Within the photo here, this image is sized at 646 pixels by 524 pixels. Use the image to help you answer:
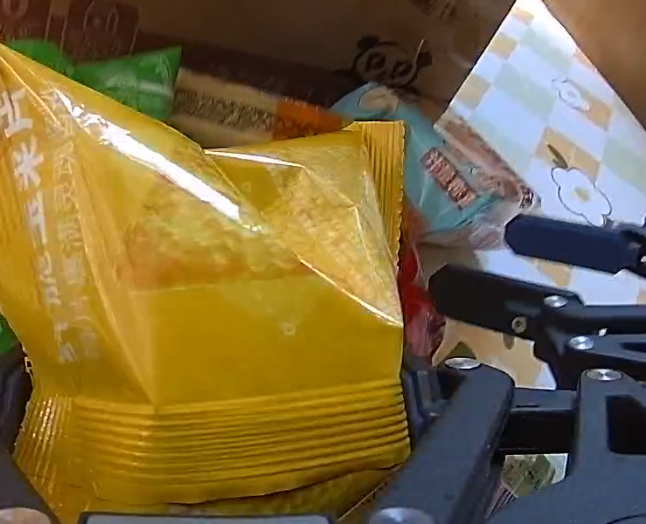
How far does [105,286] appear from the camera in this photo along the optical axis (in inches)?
3.58

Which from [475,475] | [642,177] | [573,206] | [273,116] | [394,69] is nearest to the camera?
[475,475]

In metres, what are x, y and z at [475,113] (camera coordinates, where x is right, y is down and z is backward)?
(0.107, -0.099, -0.433)

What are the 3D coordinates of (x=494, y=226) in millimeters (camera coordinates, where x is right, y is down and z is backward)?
(82, -15, -303)

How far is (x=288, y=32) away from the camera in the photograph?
0.316m

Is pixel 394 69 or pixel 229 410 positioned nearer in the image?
pixel 229 410

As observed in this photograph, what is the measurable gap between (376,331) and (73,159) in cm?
5.5

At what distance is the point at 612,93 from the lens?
0.558 metres

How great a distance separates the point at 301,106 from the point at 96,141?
0.190m

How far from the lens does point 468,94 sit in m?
0.445

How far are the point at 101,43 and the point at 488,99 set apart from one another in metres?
0.276

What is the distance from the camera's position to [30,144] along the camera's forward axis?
97 millimetres

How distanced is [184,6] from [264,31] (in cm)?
4.3

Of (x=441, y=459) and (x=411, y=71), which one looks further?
(x=411, y=71)

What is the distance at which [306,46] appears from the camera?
325 millimetres

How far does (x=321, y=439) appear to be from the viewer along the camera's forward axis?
0.325 ft

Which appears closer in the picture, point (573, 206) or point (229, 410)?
point (229, 410)

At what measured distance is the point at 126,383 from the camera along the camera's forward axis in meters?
0.090

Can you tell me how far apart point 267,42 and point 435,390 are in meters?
0.254

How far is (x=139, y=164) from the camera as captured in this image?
0.099 meters

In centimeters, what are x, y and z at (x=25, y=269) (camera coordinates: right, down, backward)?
(-4.6, 0.2, -9.4)

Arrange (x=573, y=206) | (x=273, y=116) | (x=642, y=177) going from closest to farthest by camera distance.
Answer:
(x=273, y=116) → (x=573, y=206) → (x=642, y=177)
